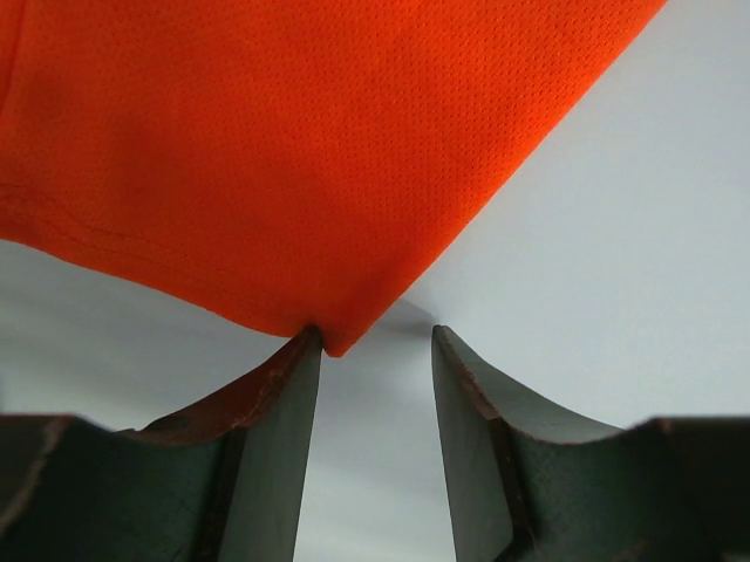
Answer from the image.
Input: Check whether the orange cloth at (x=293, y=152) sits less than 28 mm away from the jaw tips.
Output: Nope.
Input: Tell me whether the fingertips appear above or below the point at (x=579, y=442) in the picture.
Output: Above.
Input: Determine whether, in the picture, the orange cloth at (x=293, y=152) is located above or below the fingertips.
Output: Above.
